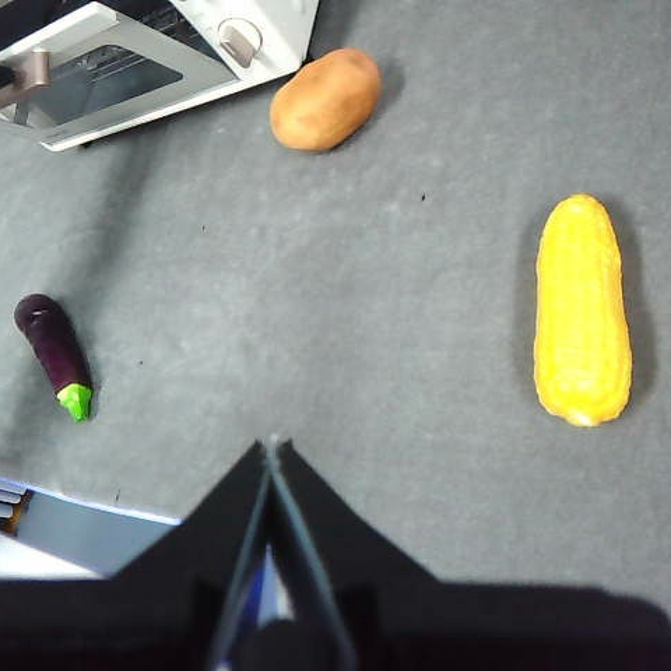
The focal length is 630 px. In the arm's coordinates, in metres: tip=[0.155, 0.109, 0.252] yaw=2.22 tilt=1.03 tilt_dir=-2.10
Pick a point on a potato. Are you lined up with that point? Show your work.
Potato: at (329, 98)
Going straight down, the gripper lands at: (542, 608)
Offset right in the picture ≈ -0.066 m
Offset up in the picture ≈ 0.353 m
Picture right, in the arm's axes = (cos(yaw), sin(yaw)) = (cos(2.22), sin(2.22)) = (-0.605, 0.797)
Picture up, in the arm's axes = (-sin(yaw), cos(yaw)) = (-0.797, -0.605)
Move = offset right × picture right + offset up × picture up = -0.066 × (-0.605, 0.797) + 0.353 × (-0.797, -0.605) = (-0.241, -0.266) m
Goal = tip + move = (0.155, 0.109) + (-0.241, -0.266) = (-0.086, -0.157) m
Length of the move = √((-0.241)² + (-0.266)²) = 0.359 m
Lined up (within 0.02 m)? 0.359 ≥ 0.02, so no
